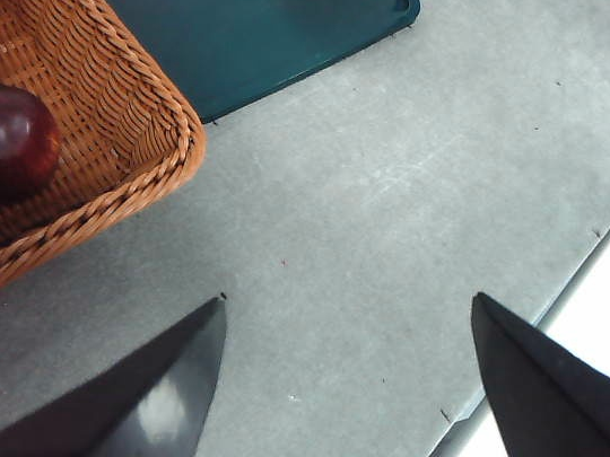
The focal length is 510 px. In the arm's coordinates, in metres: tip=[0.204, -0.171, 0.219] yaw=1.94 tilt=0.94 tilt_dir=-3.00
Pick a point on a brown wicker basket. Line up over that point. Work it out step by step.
Brown wicker basket: at (57, 44)
Where the gripper would land: (245, 418)
Offset right in the picture: about -0.141 m
Offset up in the picture: about 0.199 m
Picture right, in the arm's axes = (cos(yaw), sin(yaw)) = (cos(1.94), sin(1.94)) = (-0.361, 0.933)
Picture up, in the arm's axes = (-sin(yaw), cos(yaw)) = (-0.933, -0.361)
Move = offset right * picture right + offset up * picture up = -0.141 * (-0.361, 0.933) + 0.199 * (-0.933, -0.361) = (-0.135, -0.203) m
New position = tip + move = (0.204, -0.171) + (-0.135, -0.203) = (0.069, -0.374) m
Length of the move = sqrt((-0.135)^2 + (-0.203)^2) = 0.244 m
Already lined up (within 0.02 m)? 0.244 >= 0.02, so no
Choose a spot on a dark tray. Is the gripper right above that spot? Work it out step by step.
Dark tray: at (245, 5)
Where the gripper would land: (245, 418)
Offset right in the picture: about -0.034 m
Offset up in the picture: about 0.302 m
Picture right, in the arm's axes = (cos(yaw), sin(yaw)) = (cos(1.94), sin(1.94)) = (-0.361, 0.933)
Picture up, in the arm's axes = (-sin(yaw), cos(yaw)) = (-0.933, -0.361)
Move = offset right * picture right + offset up * picture up = -0.034 * (-0.361, 0.933) + 0.302 * (-0.933, -0.361) = (-0.269, -0.141) m
New position = tip + move = (0.204, -0.171) + (-0.269, -0.141) = (-0.065, -0.312) m
Length of the move = sqrt((-0.269)^2 + (-0.141)^2) = 0.304 m
Lined up (within 0.02 m)? 0.304 >= 0.02, so no
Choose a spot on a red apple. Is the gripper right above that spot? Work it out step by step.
Red apple: at (19, 130)
Where the gripper would land: (245, 418)
Offset right in the picture: about -0.128 m
Offset up in the picture: about 0.112 m
Picture right, in the arm's axes = (cos(yaw), sin(yaw)) = (cos(1.94), sin(1.94)) = (-0.361, 0.933)
Picture up, in the arm's axes = (-sin(yaw), cos(yaw)) = (-0.933, -0.361)
Move = offset right * picture right + offset up * picture up = -0.128 * (-0.361, 0.933) + 0.112 * (-0.933, -0.361) = (-0.058, -0.160) m
New position = tip + move = (0.204, -0.171) + (-0.058, -0.160) = (0.146, -0.331) m
Length of the move = sqrt((-0.058)^2 + (-0.160)^2) = 0.170 m
Lined up (within 0.02 m)? 0.170 >= 0.02, so no
